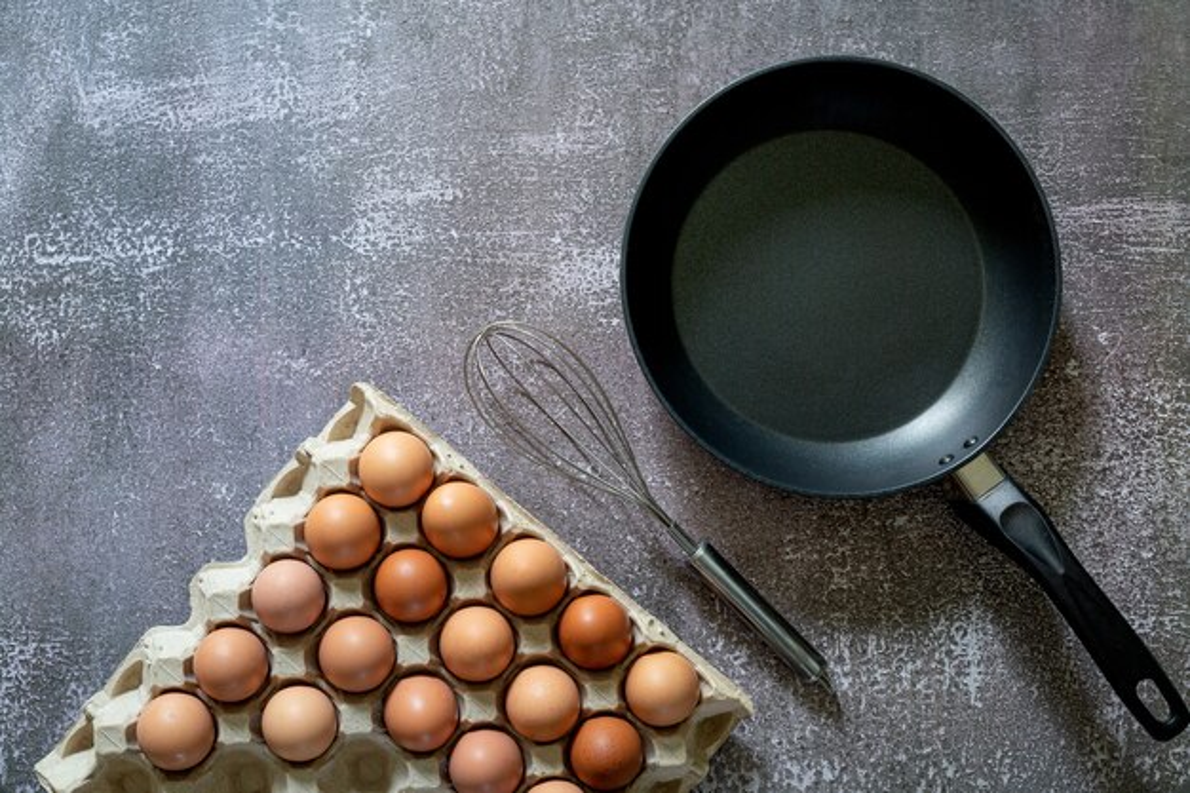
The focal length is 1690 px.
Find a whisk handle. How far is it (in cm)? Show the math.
Pixel: (759, 613)
Endpoints: (696, 548), (829, 683)
Size in pixels = sqrt((829 - 696)^2 + (683 - 548)^2) = 190 px
Actual size ≈ 10.9 cm
Distance = focal length * actual size / size in pixels = 1690 * 10.9 / 190 = 97.0 cm
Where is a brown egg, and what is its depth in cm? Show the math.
Pixel: (343, 531)
Endpoints: (316, 502), (367, 560)
Size in pixels = sqrt((367 - 316)^2 + (560 - 502)^2) = 77 px
Actual size ≈ 4.1 cm
Distance = focal length * actual size / size in pixels = 1690 * 4.1 / 77 = 90.0 cm
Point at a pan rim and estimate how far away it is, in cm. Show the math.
Pixel: (1046, 227)
Endpoints: (700, 101), (985, 447)
Size in pixels = sqrt((985 - 700)^2 + (447 - 101)^2) = 448 px
Actual size ≈ 25.5 cm
Distance = focal length * actual size / size in pixels = 1690 * 25.5 / 448 = 96.2 cm
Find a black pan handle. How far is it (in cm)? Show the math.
Pixel: (1069, 592)
Endpoints: (966, 466), (1179, 733)
Size in pixels = sqrt((1179 - 966)^2 + (733 - 466)^2) = 342 px
Actual size ≈ 19.1 cm
Distance = focal length * actual size / size in pixels = 1690 * 19.1 / 342 = 94.4 cm
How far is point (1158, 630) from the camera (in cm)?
99.9
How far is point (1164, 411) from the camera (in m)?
1.007
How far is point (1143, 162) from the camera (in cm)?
101.8
